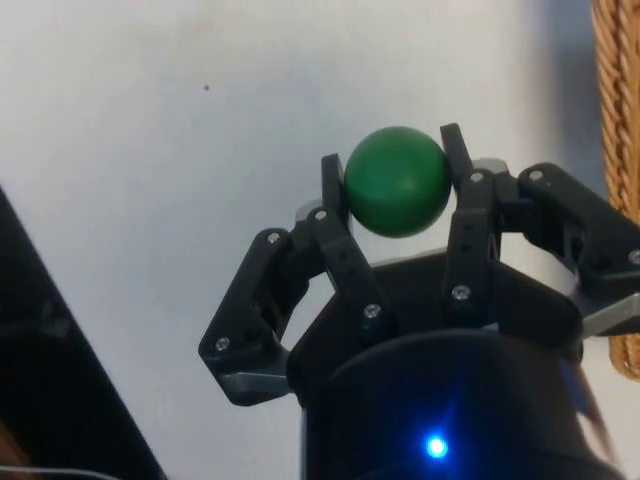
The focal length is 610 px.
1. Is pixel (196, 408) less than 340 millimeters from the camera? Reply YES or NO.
NO
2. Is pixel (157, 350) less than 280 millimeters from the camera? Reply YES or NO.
NO
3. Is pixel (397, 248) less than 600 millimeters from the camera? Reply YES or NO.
YES
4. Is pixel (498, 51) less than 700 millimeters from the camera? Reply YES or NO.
YES
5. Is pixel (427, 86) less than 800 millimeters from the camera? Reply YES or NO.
YES
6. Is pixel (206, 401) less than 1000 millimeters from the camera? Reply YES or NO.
YES
